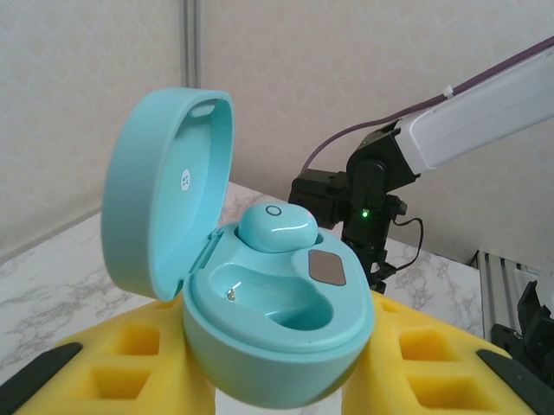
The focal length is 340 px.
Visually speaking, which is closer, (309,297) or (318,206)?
(309,297)

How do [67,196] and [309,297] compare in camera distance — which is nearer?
[309,297]

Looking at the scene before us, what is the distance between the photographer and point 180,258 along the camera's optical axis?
0.305 feet

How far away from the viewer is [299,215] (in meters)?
0.10

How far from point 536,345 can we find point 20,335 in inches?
24.43

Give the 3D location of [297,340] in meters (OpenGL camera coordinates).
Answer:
(0.004, -0.025, -0.062)

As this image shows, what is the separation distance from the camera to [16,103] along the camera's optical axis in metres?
0.50

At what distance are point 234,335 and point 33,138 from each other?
62.2 centimetres

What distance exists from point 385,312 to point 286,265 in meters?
0.03

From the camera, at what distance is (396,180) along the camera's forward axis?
35.8 centimetres

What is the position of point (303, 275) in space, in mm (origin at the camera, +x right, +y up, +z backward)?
(7, -16, -81)

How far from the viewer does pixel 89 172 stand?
658mm

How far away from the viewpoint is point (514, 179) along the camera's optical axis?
2.033 ft

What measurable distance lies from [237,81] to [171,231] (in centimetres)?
75.3

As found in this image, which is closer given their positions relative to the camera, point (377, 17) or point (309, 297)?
point (309, 297)

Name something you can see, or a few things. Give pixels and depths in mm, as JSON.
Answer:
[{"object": "open teal charging case", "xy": [269, 332], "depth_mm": 64}]

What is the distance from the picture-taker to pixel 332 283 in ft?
0.26

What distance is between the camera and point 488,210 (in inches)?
26.09
